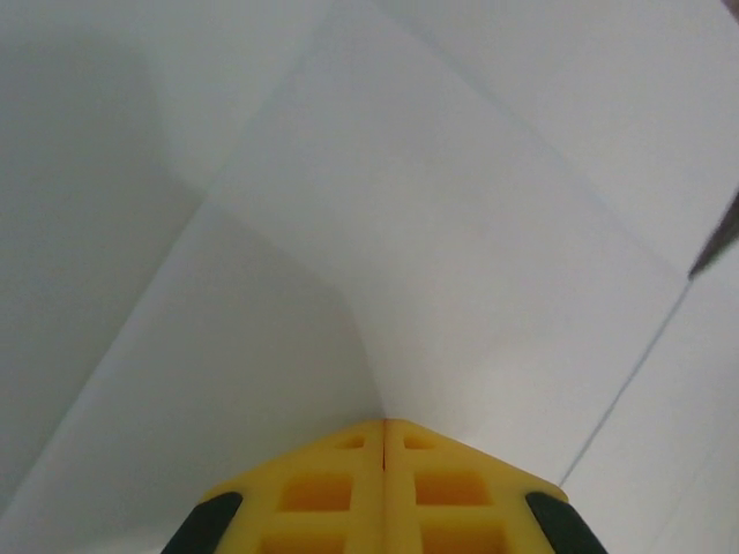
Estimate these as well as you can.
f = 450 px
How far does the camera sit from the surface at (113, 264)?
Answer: It's about 8 cm away.
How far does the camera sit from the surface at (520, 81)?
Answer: It's about 9 cm away.
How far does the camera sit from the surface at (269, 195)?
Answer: It's about 8 cm away.
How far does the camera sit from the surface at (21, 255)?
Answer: It's about 7 cm away.
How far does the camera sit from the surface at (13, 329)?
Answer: It's about 7 cm away.
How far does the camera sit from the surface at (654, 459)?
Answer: It's about 12 cm away.
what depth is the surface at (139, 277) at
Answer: About 8 cm from the camera.
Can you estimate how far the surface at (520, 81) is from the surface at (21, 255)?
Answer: Roughly 9 cm in a straight line.
